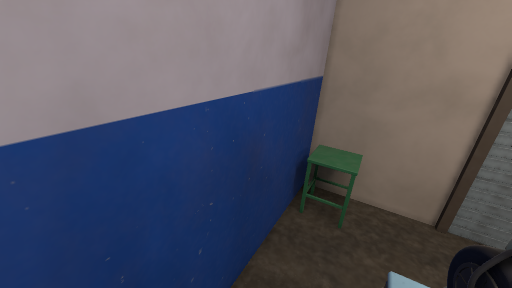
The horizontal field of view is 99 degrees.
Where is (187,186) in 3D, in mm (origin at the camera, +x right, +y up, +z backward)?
(-194, -120, -625)

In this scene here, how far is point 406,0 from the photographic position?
131.4 cm

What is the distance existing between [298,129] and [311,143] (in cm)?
48.7

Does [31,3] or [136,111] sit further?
[136,111]

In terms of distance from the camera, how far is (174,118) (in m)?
0.524

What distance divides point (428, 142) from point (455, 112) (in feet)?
0.755

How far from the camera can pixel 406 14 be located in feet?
4.373

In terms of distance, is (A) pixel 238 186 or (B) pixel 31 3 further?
(A) pixel 238 186

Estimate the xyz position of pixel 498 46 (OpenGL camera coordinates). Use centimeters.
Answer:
(130.7, 52.6, -118.8)

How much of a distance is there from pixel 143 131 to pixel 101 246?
0.244 meters

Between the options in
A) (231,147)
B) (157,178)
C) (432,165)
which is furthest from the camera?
(432,165)

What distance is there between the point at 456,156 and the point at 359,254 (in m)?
0.894

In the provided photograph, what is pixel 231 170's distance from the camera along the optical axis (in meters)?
0.818

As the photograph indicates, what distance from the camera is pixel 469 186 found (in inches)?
54.98

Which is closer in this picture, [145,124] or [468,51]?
[145,124]

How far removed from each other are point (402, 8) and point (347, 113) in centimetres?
70.5

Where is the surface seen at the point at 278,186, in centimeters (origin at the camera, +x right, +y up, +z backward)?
(14.0, -26.5, -137.5)

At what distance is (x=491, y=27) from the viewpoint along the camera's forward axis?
1180 mm

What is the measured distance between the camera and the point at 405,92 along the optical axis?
1.453 metres

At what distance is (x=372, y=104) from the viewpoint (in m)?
1.569

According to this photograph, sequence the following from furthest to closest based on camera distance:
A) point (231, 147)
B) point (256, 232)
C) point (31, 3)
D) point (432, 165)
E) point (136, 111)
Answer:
point (432, 165) → point (256, 232) → point (231, 147) → point (136, 111) → point (31, 3)

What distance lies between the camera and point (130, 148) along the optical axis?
44.4 cm

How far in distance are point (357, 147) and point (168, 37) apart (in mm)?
1603
